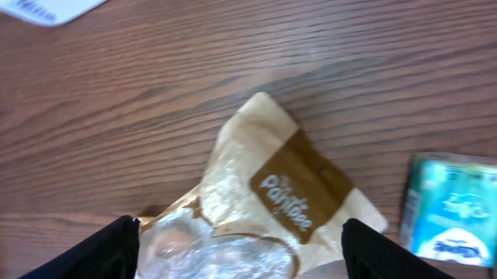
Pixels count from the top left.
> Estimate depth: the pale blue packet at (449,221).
About 16.6 cm.
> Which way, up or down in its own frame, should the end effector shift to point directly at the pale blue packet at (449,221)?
Move the gripper down.
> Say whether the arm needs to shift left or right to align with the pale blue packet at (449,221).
For the pale blue packet at (449,221), it's right.
